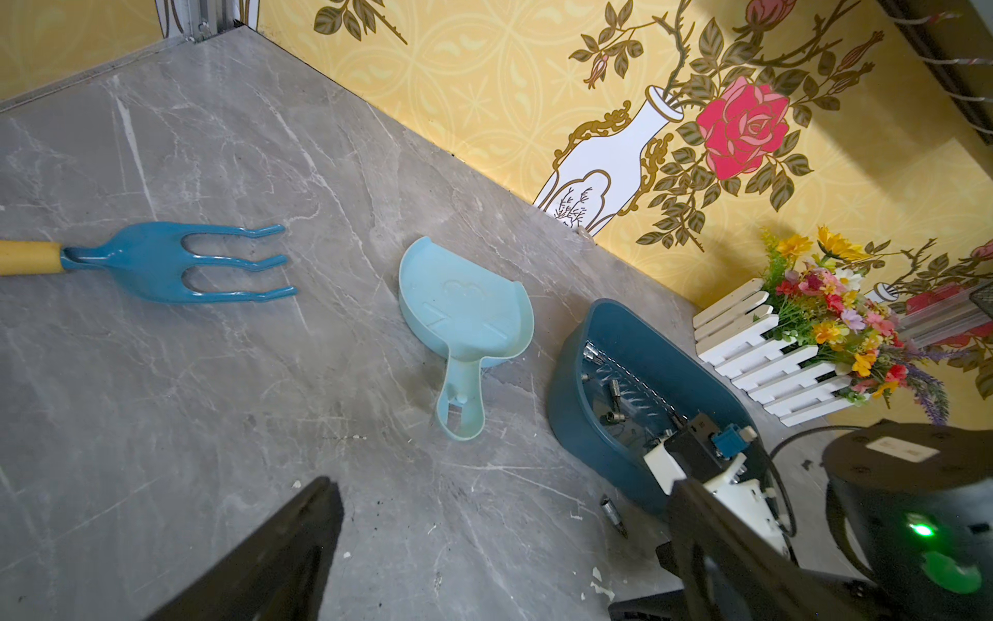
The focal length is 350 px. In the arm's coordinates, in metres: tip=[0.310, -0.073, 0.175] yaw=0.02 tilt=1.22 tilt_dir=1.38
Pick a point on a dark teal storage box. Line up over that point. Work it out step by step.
Dark teal storage box: at (612, 326)
Spot straight below the gripper: (361, 561)
Error right in the image ≈ 0.225 m
Error up in the image ≈ 0.217 m
Image right, in the arm's axes = (cos(yaw), sin(yaw)) = (cos(0.02), sin(0.02)) = (1.000, 0.020)
Image up, in the arm's axes = (-sin(yaw), cos(yaw)) = (-0.020, 1.000)
Move = error right × image right + error up × image up = 0.225 × (1.000, 0.020) + 0.217 × (-0.020, 1.000) = (0.221, 0.222) m
Goal = tip + move = (0.310, -0.073) + (0.221, 0.222) = (0.531, 0.149) m
Distance to move = √(0.221² + 0.222²) = 0.313 m
Lined up to begin with (within 0.02 m)? 0.313 ≥ 0.02, so no
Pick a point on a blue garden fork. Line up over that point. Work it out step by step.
Blue garden fork: at (146, 260)
Spot straight below the gripper: (361, 561)
Error right in the image ≈ -0.178 m
Error up in the image ≈ 0.146 m
Image right, in the arm's axes = (cos(yaw), sin(yaw)) = (cos(0.02), sin(0.02)) = (1.000, 0.020)
Image up, in the arm's axes = (-sin(yaw), cos(yaw)) = (-0.020, 1.000)
Move = error right × image right + error up × image up = -0.178 × (1.000, 0.020) + 0.146 × (-0.020, 1.000) = (-0.181, 0.142) m
Goal = tip + move = (0.310, -0.073) + (-0.181, 0.142) = (0.129, 0.069) m
Distance to move = √((-0.181)² + 0.142²) = 0.230 m
Lined up to begin with (within 0.02 m)? 0.230 ≥ 0.02, so no
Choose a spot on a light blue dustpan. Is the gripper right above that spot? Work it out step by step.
Light blue dustpan: at (467, 311)
Spot straight below the gripper: (361, 561)
Error right in the image ≈ 0.058 m
Error up in the image ≈ 0.201 m
Image right, in the arm's axes = (cos(yaw), sin(yaw)) = (cos(0.02), sin(0.02)) = (1.000, 0.020)
Image up, in the arm's axes = (-sin(yaw), cos(yaw)) = (-0.020, 1.000)
Move = error right × image right + error up × image up = 0.058 × (1.000, 0.020) + 0.201 × (-0.020, 1.000) = (0.054, 0.202) m
Goal = tip + move = (0.310, -0.073) + (0.054, 0.202) = (0.364, 0.129) m
Distance to move = √(0.054² + 0.202²) = 0.209 m
Lined up (within 0.02 m)? 0.209 ≥ 0.02, so no
